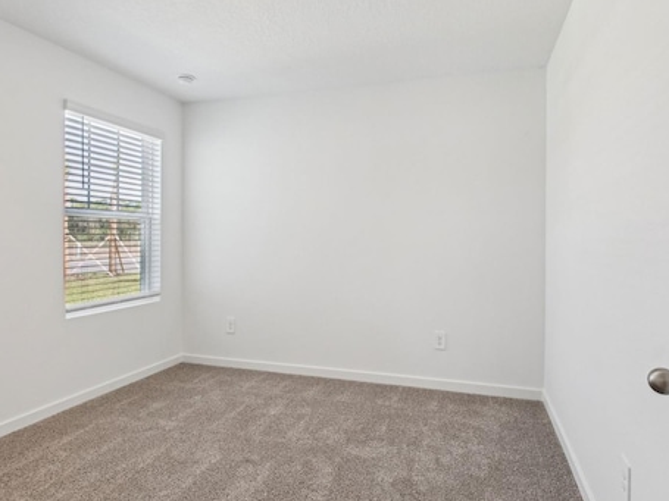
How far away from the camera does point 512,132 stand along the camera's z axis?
297 cm

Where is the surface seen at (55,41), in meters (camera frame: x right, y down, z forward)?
(-1.77, -1.33, 2.73)

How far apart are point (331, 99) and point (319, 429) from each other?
2484 mm

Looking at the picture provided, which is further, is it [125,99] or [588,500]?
[125,99]

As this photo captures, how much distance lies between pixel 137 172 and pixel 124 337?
1.32 meters

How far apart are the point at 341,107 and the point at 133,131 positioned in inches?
66.0

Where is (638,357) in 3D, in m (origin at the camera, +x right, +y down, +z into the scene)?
(0.93, 0.32, 1.24)

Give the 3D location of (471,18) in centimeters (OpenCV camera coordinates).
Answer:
(77, -130, 228)

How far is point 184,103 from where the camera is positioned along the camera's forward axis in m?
3.90

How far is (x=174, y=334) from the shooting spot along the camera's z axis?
3882 mm

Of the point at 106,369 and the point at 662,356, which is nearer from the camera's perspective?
the point at 662,356

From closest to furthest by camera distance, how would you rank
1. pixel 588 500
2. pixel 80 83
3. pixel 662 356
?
pixel 662 356, pixel 588 500, pixel 80 83

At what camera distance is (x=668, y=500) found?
41.7 inches

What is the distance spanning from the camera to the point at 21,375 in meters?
2.64

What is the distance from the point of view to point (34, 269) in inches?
106

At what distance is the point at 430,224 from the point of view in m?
3.19

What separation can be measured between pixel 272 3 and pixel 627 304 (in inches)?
84.1

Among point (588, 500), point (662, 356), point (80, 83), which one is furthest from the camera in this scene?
point (80, 83)

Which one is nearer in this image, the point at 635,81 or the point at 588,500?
the point at 635,81

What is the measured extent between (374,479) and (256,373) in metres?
1.82

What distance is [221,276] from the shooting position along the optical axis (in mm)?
3827

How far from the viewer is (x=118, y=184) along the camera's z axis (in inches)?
130

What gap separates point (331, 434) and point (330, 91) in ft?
8.42
